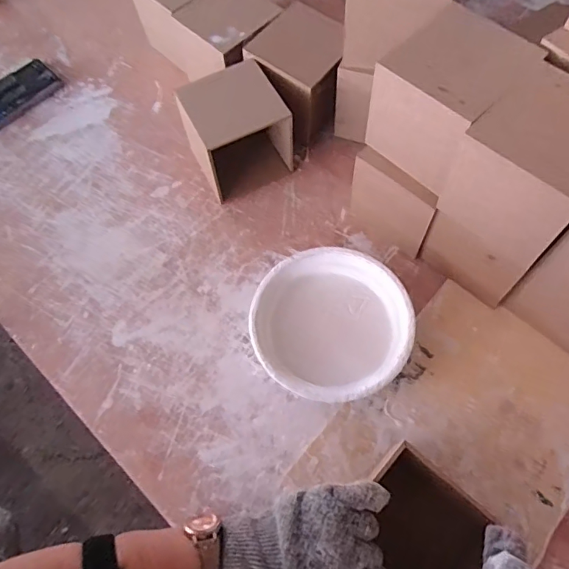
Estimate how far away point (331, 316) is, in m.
0.496
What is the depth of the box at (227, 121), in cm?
59.9
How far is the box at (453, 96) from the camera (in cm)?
46.6
